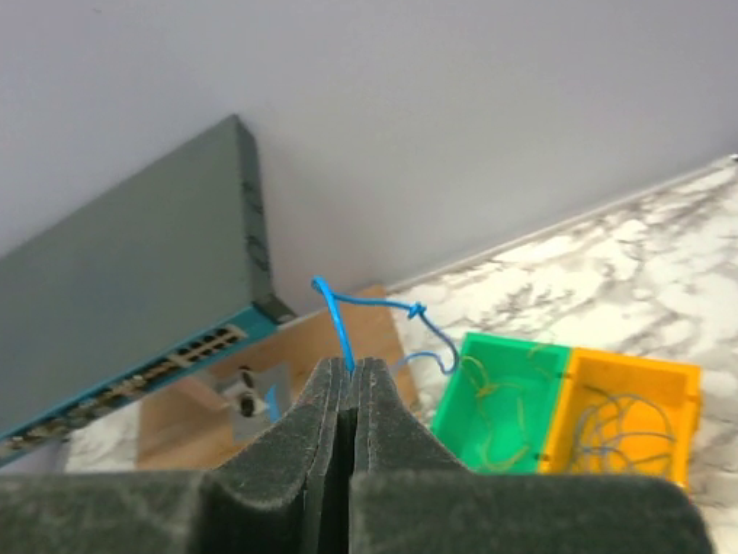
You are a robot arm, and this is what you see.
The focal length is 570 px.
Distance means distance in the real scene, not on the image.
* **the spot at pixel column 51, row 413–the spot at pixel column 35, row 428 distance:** 1.1 inches
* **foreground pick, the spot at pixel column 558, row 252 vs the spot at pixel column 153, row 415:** the spot at pixel column 558, row 252
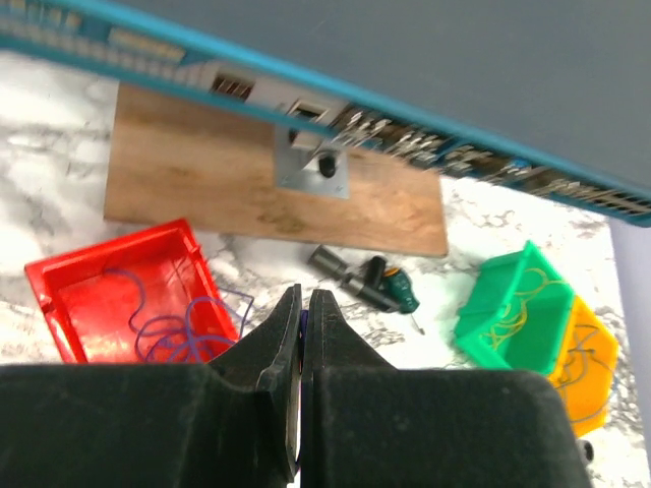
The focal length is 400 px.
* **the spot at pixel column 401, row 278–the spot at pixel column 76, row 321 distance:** 13.7 inches
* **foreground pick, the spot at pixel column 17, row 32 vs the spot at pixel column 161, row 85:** the spot at pixel column 17, row 32
